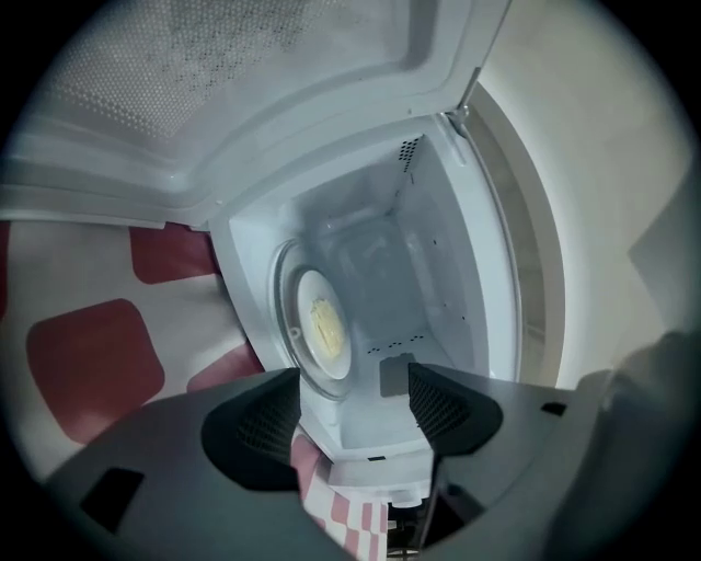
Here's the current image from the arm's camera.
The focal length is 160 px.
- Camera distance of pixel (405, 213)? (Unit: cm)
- Pixel (405, 213) sits about 26.0 centimeters away.
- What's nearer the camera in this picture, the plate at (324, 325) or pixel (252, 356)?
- Pixel (252, 356), I think.
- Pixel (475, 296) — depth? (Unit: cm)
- Looks like 11.7 centimeters.
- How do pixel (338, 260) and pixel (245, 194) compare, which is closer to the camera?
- Pixel (245, 194) is in front.
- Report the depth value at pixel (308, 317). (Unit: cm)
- I'd say 18.8 centimeters.
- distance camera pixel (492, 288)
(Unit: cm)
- 10.5 centimeters, roughly.
